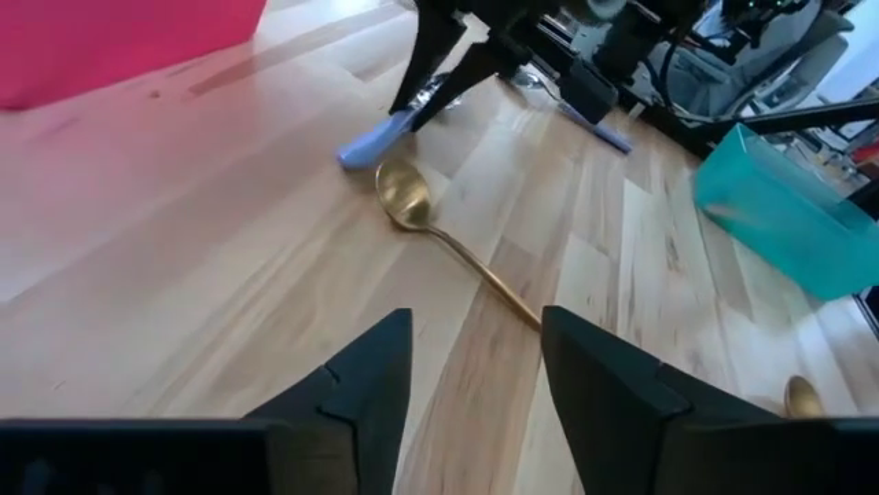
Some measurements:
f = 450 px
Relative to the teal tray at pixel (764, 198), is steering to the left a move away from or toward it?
away from
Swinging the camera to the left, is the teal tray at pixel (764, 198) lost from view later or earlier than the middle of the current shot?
earlier
